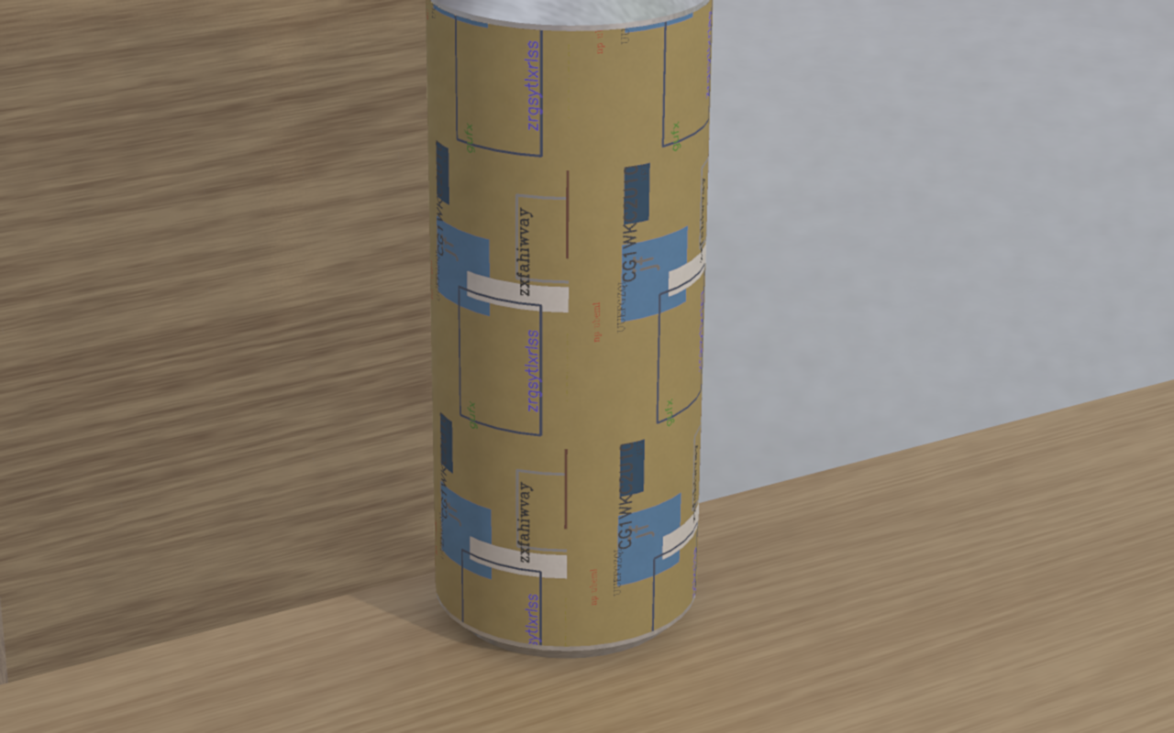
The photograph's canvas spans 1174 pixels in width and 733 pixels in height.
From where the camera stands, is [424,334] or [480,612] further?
[424,334]

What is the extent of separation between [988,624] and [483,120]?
5.91 inches

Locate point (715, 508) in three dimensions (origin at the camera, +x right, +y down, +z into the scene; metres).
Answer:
(0.028, 0.031, 0.585)

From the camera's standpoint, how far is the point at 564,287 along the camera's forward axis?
48.8cm

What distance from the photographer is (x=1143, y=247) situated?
2727 mm

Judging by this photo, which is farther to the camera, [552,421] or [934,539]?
[934,539]

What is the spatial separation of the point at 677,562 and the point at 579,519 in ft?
0.089

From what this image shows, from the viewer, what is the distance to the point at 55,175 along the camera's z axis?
158.5 centimetres

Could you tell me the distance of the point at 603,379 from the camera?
0.497 metres

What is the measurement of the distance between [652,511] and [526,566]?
0.087 ft

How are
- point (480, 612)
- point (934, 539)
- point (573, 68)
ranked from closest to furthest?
point (573, 68), point (480, 612), point (934, 539)

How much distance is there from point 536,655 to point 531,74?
0.120 meters

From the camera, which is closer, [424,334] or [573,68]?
[573,68]

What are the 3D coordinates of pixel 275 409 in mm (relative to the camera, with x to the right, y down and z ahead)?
(-201, 27, 1722)

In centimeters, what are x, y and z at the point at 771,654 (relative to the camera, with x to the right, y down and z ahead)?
(3.6, 5.7, 52.7)

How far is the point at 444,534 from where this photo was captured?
0.526 meters

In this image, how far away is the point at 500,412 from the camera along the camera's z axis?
0.502 metres

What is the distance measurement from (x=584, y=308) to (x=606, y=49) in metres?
0.049

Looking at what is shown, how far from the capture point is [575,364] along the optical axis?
0.495 metres

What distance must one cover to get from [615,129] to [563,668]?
0.111m

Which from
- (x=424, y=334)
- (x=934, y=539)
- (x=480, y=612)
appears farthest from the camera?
(x=424, y=334)

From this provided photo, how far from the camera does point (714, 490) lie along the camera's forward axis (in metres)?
2.209

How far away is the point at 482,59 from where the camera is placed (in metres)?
0.476
